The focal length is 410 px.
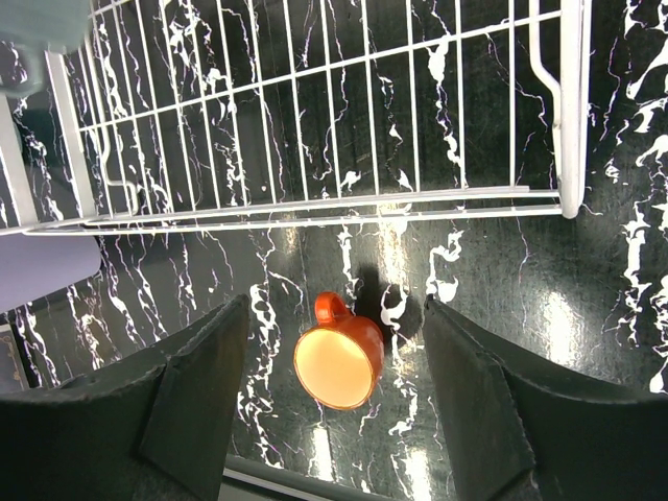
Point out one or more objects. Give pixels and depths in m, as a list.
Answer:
- orange cup (339, 360): 0.288 m

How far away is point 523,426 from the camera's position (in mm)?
69

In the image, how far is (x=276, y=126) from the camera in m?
0.328

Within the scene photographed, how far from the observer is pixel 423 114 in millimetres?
275

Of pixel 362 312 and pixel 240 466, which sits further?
pixel 240 466

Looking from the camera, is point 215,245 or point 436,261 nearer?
point 436,261

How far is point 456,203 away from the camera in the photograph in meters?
0.278

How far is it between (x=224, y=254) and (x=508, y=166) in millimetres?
257

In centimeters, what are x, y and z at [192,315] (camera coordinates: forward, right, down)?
(43.0, -15.3, 6.4)

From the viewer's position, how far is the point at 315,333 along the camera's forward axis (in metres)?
0.291

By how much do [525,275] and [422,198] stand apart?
92 millimetres

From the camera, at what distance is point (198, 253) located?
40.3cm

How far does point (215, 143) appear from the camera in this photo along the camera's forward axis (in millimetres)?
361

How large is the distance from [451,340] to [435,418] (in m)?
0.245

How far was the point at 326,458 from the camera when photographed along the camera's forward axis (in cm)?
39.2

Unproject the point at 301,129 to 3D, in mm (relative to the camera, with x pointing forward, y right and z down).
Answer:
(319, -29, -98)

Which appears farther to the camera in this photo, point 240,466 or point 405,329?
point 240,466

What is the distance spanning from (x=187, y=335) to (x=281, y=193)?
24.8 cm
